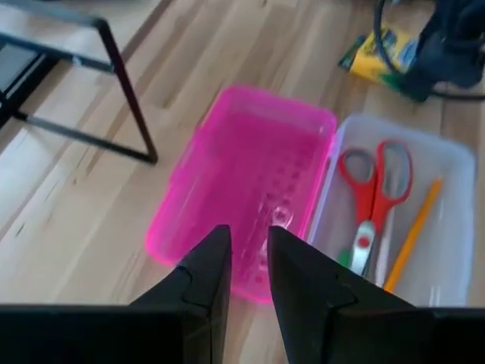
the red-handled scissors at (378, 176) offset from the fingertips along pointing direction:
22.2cm.
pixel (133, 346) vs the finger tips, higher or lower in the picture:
Lower.
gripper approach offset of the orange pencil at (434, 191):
21.9cm.
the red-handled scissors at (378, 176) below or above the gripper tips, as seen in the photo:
Above.
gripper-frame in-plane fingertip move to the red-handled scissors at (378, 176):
Right 14.7cm / down 5.0cm.
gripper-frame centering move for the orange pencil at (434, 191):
Right 20.7cm / down 6.6cm.
